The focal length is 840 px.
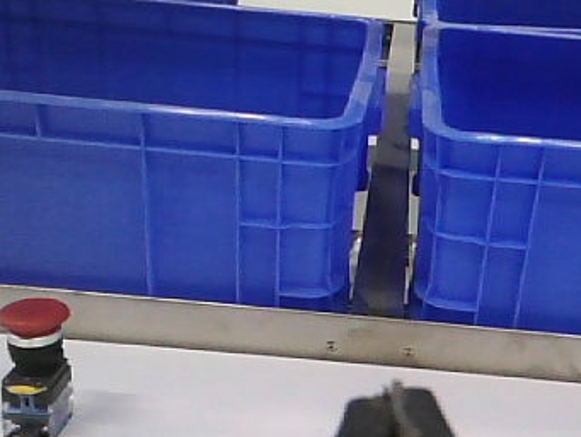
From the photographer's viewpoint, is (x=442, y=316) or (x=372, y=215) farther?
(x=372, y=215)

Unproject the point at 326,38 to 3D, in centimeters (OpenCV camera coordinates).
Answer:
(3.5, -17.6, 82.4)

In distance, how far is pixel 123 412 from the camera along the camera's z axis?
53.7cm

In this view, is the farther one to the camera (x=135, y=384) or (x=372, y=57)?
(x=372, y=57)

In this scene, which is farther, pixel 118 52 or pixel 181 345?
pixel 118 52

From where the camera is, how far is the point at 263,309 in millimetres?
607

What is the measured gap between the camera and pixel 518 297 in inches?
22.87

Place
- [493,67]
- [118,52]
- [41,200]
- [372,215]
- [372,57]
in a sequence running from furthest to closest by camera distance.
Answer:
[118,52]
[493,67]
[372,215]
[372,57]
[41,200]

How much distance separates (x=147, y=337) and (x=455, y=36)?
41.0cm

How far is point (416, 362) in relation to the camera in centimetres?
60.1

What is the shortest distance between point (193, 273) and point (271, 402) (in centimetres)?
11.8

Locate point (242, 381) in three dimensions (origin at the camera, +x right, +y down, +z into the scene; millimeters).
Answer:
(-32, 110, 575)

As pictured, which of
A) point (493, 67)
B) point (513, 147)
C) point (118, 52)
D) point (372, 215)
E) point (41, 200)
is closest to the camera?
point (513, 147)

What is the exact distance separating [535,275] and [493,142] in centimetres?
10.7

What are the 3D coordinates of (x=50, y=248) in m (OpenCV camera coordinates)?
(-0.171, 0.022, 0.625)

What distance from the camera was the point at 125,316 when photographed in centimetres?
62.4

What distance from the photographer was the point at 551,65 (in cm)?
79.8

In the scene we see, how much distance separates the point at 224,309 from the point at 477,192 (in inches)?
7.88

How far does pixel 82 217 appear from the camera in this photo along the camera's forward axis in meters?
0.609

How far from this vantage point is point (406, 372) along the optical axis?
59.0 centimetres

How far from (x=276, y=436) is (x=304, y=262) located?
0.132 m

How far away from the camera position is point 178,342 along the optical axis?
2.049 ft

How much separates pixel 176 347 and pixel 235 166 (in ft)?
0.488
